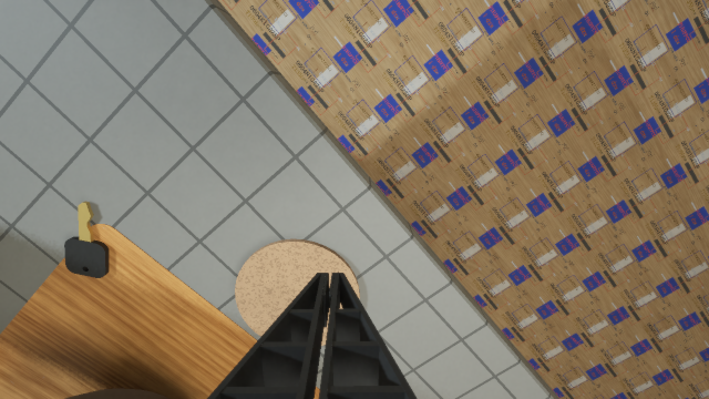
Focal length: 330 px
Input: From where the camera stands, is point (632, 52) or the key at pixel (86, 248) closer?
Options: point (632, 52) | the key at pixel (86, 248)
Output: the key at pixel (86, 248)
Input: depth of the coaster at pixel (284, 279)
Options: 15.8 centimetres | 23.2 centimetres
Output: 23.2 centimetres
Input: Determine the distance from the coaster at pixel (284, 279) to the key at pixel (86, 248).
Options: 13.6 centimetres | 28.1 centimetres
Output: 13.6 centimetres
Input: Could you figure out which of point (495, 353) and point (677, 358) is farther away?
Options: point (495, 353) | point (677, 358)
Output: point (677, 358)
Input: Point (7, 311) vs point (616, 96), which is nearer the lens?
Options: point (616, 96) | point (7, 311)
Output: point (7, 311)
